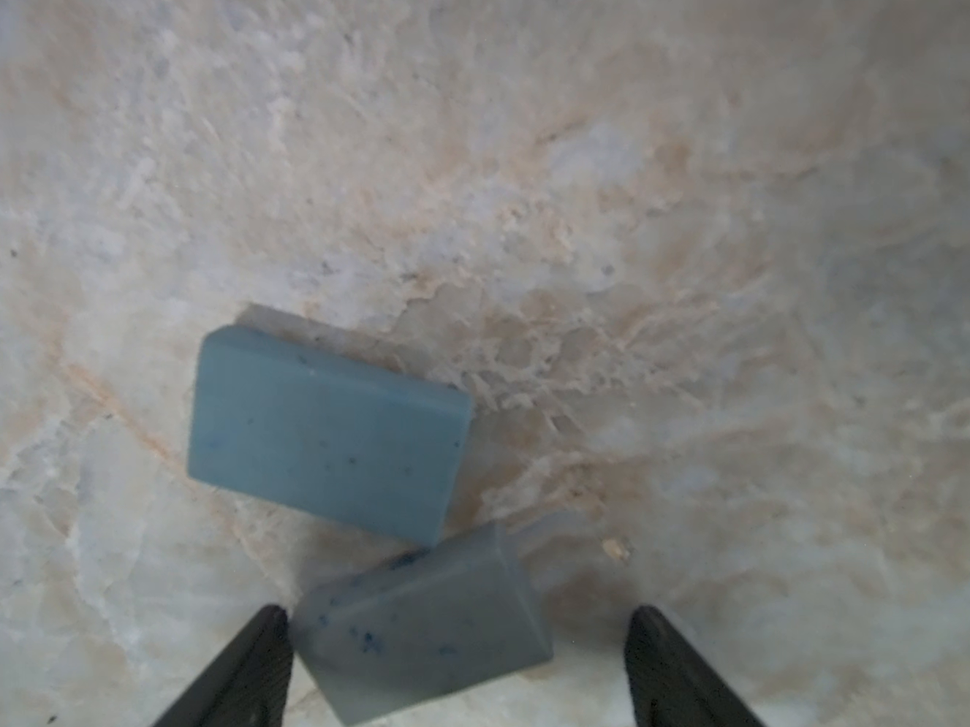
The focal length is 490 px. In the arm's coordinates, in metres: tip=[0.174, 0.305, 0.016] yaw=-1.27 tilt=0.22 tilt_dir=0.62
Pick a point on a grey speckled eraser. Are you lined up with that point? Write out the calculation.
Grey speckled eraser: pixel (423, 638)
Spot straight below the gripper: (465, 635)
Error right in the picture ≈ -0.008 m
Error up in the picture ≈ 0.002 m
Picture right, in the arm's axes = (cos(yaw), sin(yaw)) = (cos(-1.27), sin(-1.27)) = (0.296, -0.955)
Picture up, in the arm's axes = (-sin(yaw), cos(yaw)) = (0.955, 0.296)
Move = error right × picture right + error up × picture up = -0.008 × (0.296, -0.955) + 0.002 × (0.955, 0.296) = (0.000, 0.008) m
Goal = tip + move = (0.174, 0.305) + (0.000, 0.008) = (0.174, 0.313) m
Length of the move = √(0.000² + 0.008²) = 0.008 m
Lined up (within 0.02 m)? 0.008 < 0.02, so yes
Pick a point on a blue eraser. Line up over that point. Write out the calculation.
Blue eraser: pixel (322, 433)
Spot straight below the gripper: (465, 635)
Error right in the picture ≈ -0.023 m
Error up in the picture ≈ 0.041 m
Picture right, in the arm's axes = (cos(yaw), sin(yaw)) = (cos(-1.27), sin(-1.27)) = (0.296, -0.955)
Picture up, in the arm's axes = (-sin(yaw), cos(yaw)) = (0.955, 0.296)
Move = error right × picture right + error up × picture up = -0.023 × (0.296, -0.955) + 0.041 × (0.955, 0.296) = (0.032, 0.034) m
Goal = tip + move = (0.174, 0.305) + (0.032, 0.034) = (0.206, 0.339) m
Length of the move = √(0.032² + 0.034²) = 0.047 m
Lined up before the move (within 0.02 m)? 0.047 ≥ 0.02, so no
